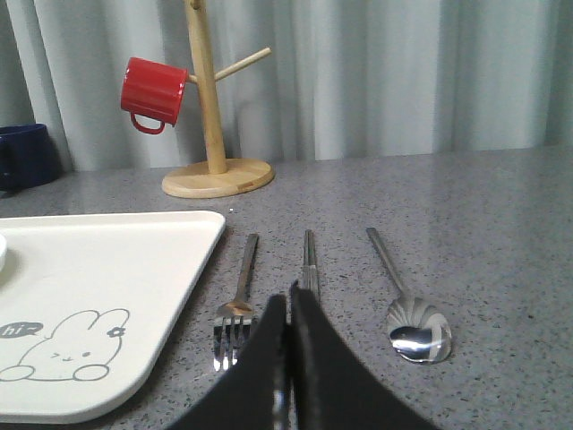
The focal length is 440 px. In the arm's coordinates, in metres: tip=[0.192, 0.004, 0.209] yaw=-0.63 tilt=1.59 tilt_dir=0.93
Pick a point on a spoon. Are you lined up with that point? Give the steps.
Spoon: pixel (408, 309)
Spot straight below the gripper: below the image
Error right in the image ≈ 0.068 m
Error up in the image ≈ 0.143 m
Image right, in the arm's axes = (cos(yaw), sin(yaw)) = (cos(-0.63), sin(-0.63)) = (0.808, -0.589)
Image up, in the arm's axes = (-sin(yaw), cos(yaw)) = (0.589, 0.808)
Move = error right × image right + error up × image up = 0.068 × (0.808, -0.589) + 0.143 × (0.589, 0.808) = (0.139, 0.075) m
Target = tip + move = (0.192, 0.004) + (0.139, 0.075) = (0.331, 0.079) m
Distance to move = √(0.139² + 0.075²) = 0.158 m
Lined up (within 0.02 m)? 0.158 ≥ 0.02, so no
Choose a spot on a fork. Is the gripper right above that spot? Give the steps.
Fork: pixel (235, 309)
Spot straight below the gripper: below the image
Error right in the image ≈ -0.043 m
Error up in the image ≈ 0.143 m
Image right, in the arm's axes = (cos(yaw), sin(yaw)) = (cos(-0.63), sin(-0.63)) = (0.808, -0.589)
Image up, in the arm's axes = (-sin(yaw), cos(yaw)) = (0.589, 0.808)
Move = error right × image right + error up × image up = -0.043 × (0.808, -0.589) + 0.143 × (0.589, 0.808) = (0.049, 0.141) m
Target = tip + move = (0.192, 0.004) + (0.049, 0.141) = (0.241, 0.145) m
Distance to move = √(0.049² + 0.141²) = 0.149 m
Lined up (within 0.02 m)? 0.149 ≥ 0.02, so no
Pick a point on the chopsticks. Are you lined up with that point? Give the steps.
Chopsticks: pixel (309, 259)
Spot straight below the gripper: below the image
Error right in the image ≈ 0.009 m
Error up in the image ≈ 0.233 m
Image right, in the arm's axes = (cos(yaw), sin(yaw)) = (cos(-0.63), sin(-0.63)) = (0.808, -0.589)
Image up, in the arm's axes = (-sin(yaw), cos(yaw)) = (0.589, 0.808)
Move = error right × image right + error up × image up = 0.009 × (0.808, -0.589) + 0.233 × (0.589, 0.808) = (0.145, 0.183) m
Target = tip + move = (0.192, 0.004) + (0.145, 0.183) = (0.337, 0.187) m
Distance to move = √(0.145² + 0.183²) = 0.233 m
Lined up (within 0.02 m)? 0.233 ≥ 0.02, so no
